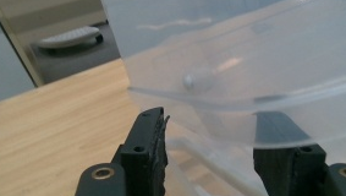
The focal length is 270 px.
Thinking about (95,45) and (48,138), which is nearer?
(48,138)

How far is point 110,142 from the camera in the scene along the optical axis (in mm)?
335

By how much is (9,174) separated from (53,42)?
5.415 ft

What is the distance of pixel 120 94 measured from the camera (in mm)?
414

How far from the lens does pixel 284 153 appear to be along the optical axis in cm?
7.8

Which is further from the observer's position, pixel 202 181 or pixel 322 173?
pixel 202 181

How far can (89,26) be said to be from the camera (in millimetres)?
1904

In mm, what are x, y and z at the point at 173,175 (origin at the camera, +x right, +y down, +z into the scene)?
(0, 83, 280)

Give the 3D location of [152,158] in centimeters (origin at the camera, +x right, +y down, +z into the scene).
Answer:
(-0.6, 1.8, 7.7)

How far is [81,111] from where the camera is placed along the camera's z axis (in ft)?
1.28

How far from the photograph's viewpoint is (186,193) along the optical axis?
0.26m

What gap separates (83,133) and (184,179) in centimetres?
15.9

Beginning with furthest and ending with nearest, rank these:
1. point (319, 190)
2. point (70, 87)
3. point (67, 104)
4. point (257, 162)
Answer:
point (70, 87)
point (67, 104)
point (257, 162)
point (319, 190)

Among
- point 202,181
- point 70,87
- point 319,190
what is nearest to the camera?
point 319,190

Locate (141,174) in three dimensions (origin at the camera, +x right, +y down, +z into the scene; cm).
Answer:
(-0.9, 2.1, 7.3)

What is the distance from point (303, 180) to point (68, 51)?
1983 millimetres

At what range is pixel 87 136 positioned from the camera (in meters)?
0.35

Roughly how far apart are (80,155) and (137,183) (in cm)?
27.5

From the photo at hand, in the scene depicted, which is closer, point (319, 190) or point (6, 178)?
point (319, 190)

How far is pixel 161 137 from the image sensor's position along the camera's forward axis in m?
0.10

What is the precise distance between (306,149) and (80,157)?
0.969 ft

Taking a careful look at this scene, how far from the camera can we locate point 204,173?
0.916 ft

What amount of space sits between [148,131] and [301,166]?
0.153ft
